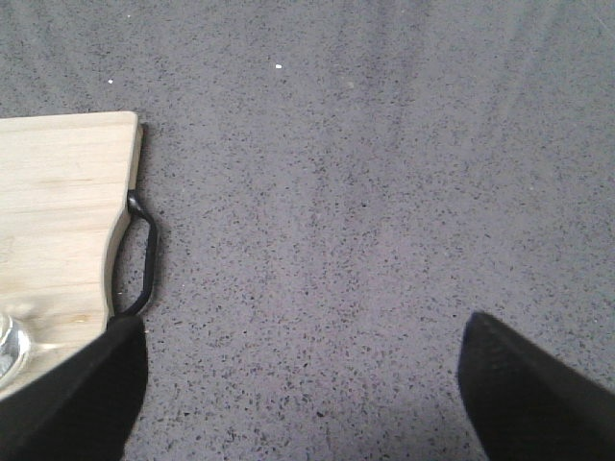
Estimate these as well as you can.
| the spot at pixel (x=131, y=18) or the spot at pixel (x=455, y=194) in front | the spot at pixel (x=455, y=194) |
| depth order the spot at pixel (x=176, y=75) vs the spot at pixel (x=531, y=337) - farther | the spot at pixel (x=176, y=75) |
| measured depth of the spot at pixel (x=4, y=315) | 27 cm |
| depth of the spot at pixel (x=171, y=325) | 29 cm |
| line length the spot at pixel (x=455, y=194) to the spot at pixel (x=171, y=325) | 22 cm |
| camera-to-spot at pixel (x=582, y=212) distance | 35 cm |
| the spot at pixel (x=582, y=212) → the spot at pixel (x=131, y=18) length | 46 cm |
